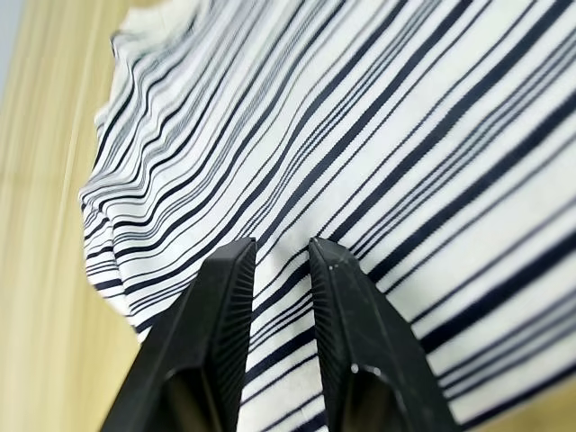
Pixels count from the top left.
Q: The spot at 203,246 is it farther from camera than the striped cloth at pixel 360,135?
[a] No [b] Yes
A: b
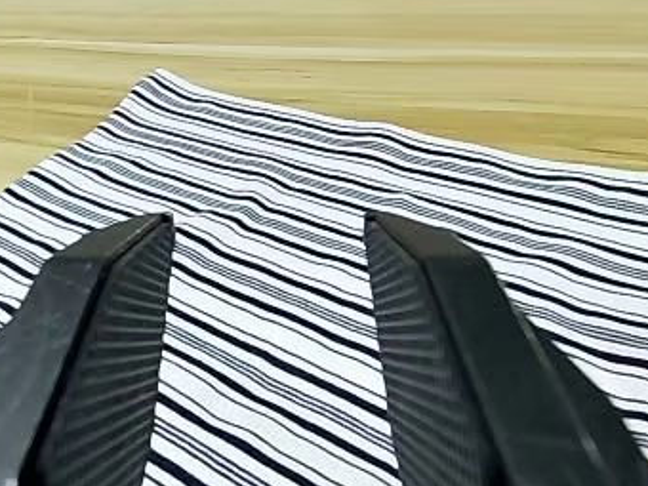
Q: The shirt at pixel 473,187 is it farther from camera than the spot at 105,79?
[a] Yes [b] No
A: b
